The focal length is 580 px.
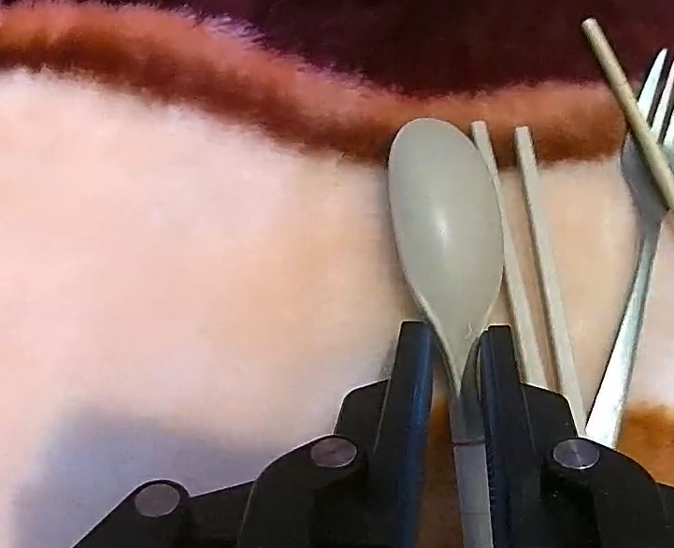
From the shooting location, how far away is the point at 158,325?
0.128 metres

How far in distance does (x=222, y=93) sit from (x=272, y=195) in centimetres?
3.2

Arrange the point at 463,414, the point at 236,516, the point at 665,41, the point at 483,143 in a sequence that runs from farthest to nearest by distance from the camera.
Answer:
the point at 665,41
the point at 483,143
the point at 463,414
the point at 236,516

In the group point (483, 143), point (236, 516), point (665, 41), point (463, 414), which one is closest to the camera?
point (236, 516)

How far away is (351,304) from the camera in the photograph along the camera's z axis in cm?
13.3

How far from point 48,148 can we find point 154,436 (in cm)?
7.6

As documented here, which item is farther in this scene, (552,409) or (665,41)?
(665,41)

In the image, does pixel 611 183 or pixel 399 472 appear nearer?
pixel 399 472

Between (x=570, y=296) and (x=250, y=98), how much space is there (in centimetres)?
9.7

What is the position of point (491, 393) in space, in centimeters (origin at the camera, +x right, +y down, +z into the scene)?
(2.6, 2.1, 9.6)

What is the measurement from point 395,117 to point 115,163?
74 millimetres

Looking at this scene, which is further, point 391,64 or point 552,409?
point 391,64

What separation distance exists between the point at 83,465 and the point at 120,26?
115 mm

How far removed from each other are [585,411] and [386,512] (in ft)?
0.253

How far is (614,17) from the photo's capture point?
0.561 feet

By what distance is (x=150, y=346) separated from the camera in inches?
4.96

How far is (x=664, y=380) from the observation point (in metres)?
0.133

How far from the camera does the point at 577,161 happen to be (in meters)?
0.150

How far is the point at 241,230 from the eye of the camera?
0.136 metres

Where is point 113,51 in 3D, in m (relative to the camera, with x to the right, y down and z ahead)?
(-0.065, -0.058, 0.145)

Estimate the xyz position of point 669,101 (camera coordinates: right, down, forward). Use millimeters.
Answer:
(104, -53, 155)

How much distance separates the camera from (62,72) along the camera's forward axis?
0.142 m

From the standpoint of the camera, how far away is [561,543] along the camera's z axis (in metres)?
0.066
